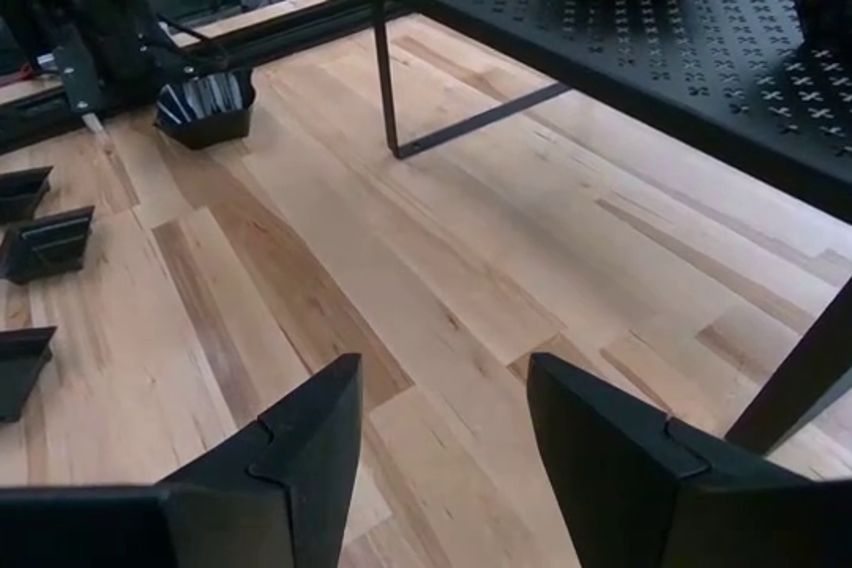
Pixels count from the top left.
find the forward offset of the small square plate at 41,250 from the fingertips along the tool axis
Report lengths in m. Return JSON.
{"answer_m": 0.249}
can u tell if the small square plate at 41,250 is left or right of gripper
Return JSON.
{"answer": "left"}
